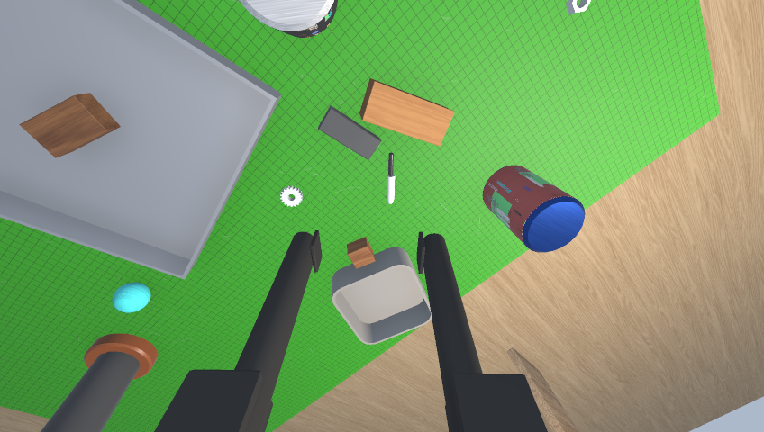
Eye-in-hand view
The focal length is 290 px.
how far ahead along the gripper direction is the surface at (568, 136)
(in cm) approx. 26.4 centimetres
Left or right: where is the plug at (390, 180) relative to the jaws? right
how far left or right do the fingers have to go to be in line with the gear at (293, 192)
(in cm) left: 10.7 centimetres
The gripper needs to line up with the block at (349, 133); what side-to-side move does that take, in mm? left: 32 millimetres
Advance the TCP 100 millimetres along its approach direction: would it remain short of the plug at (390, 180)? yes
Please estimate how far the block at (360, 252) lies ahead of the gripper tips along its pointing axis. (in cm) approx. 18.5 centimetres
